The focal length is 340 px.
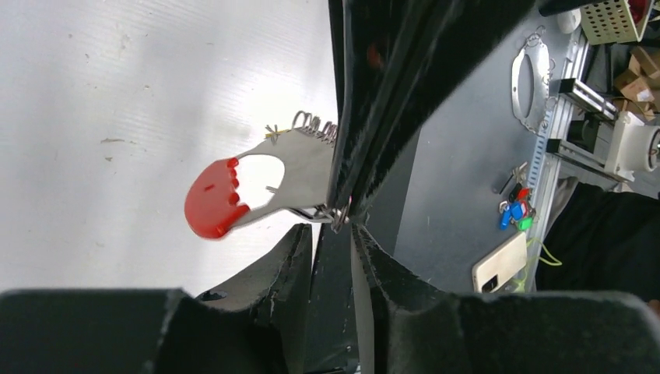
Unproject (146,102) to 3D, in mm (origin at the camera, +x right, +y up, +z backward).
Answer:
(-170, 79, -304)

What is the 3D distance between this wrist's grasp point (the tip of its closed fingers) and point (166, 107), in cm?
24.5

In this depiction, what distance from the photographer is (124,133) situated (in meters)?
0.299

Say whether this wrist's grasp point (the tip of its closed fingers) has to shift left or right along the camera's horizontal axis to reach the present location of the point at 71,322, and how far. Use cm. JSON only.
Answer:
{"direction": "left", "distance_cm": 2.3}

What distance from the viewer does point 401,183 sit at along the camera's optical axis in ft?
1.615

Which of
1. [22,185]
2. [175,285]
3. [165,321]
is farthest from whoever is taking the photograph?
[175,285]

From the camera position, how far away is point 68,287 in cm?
29.4

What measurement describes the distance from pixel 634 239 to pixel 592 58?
2.106 m

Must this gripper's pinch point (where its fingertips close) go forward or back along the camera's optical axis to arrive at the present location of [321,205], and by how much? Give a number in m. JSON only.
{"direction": "back", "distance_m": 0.030}

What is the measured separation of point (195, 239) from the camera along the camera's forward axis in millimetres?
347

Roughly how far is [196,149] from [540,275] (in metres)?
0.899

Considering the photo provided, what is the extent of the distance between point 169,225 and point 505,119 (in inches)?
22.38

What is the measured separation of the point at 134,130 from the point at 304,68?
7.37 inches

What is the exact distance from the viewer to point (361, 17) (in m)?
0.067

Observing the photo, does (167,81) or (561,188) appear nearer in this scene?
(167,81)

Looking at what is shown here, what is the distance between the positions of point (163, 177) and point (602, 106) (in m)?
0.914

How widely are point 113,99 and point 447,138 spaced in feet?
1.451

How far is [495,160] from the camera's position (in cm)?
60.9

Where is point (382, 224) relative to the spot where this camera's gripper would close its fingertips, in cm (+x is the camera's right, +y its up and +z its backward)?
(7.0, -3.0, -33.5)

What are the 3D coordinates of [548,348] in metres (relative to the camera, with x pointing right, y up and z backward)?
(0.019, -0.014, -0.030)

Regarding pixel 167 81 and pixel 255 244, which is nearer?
pixel 167 81

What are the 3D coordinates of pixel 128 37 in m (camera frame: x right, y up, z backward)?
(-0.178, 0.131, -0.289)

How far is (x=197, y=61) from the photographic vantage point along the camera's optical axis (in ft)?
1.053

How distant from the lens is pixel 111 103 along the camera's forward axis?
290 millimetres

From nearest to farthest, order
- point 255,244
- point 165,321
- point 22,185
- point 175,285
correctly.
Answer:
point 165,321, point 22,185, point 175,285, point 255,244

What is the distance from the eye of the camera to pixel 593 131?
0.777 meters

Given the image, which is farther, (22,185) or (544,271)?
(544,271)
